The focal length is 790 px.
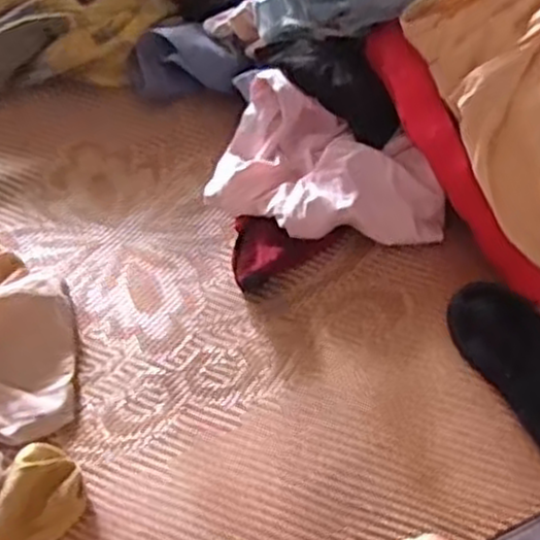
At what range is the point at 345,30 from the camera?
2.080ft

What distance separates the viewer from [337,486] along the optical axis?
0.514 m

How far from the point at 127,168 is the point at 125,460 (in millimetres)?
264

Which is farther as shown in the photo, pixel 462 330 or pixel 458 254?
pixel 458 254

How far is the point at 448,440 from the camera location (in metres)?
0.523

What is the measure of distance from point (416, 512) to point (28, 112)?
1.599 ft

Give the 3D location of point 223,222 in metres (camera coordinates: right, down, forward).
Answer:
(-0.036, -0.037, 0.643)

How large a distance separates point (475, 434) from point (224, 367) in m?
0.183

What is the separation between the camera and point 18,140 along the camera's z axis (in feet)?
2.373

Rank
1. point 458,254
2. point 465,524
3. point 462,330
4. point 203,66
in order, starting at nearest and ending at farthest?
point 465,524, point 462,330, point 458,254, point 203,66

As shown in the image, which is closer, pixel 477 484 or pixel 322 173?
pixel 477 484

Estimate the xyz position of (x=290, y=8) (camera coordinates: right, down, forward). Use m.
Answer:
(0.018, -0.204, 0.645)

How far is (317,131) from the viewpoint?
643mm

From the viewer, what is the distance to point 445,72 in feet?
1.853

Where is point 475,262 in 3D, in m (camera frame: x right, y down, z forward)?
(0.157, -0.006, 0.594)

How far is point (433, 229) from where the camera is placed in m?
0.605

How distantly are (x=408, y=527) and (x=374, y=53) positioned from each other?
349mm

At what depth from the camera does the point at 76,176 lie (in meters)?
0.689

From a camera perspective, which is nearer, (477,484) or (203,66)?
(477,484)

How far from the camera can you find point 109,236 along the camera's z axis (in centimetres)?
64.8

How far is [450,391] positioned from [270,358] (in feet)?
0.429

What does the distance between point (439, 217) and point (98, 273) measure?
0.266 meters

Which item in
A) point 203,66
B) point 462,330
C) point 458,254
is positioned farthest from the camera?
point 203,66
